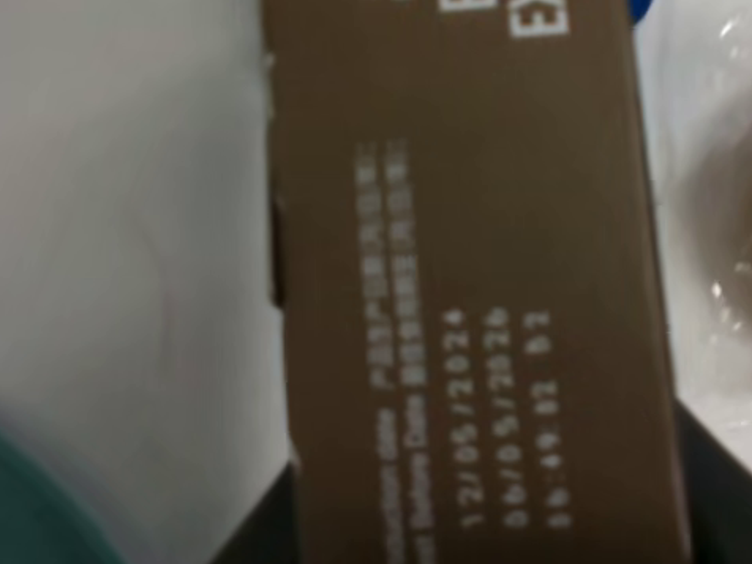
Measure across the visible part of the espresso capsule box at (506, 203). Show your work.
True size ~ 3.1 cm
Edge pixels: (271, 210), (650, 200)
Size in the image = sqrt((650 - 271)**2 + (210 - 200)**2) = 379 px
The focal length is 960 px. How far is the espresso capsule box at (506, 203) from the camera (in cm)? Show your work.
Depth = focal length * true size / size in the image = 960 * 3.1 / 379 = 7.9 cm
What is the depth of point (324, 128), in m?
0.079
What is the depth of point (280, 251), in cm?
7.9
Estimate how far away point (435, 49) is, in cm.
7.9
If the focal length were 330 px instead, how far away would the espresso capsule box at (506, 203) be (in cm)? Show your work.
Depth = focal length * true size / size in the image = 330 * 3.1 / 379 = 2.7 cm
